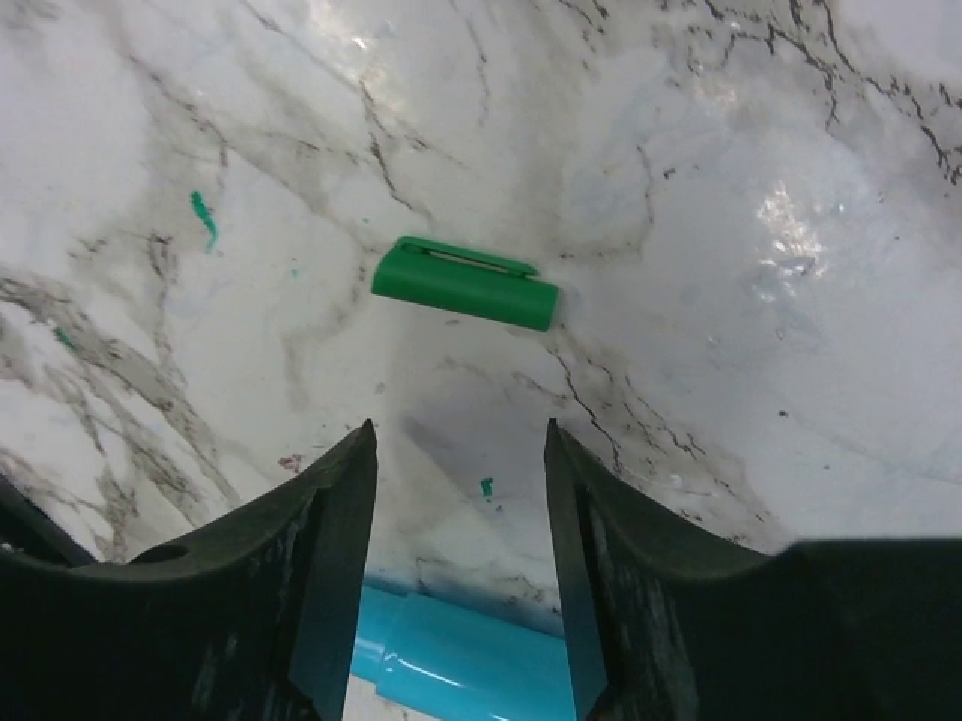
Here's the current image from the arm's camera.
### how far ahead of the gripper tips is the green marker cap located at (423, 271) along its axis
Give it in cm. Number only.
2.0

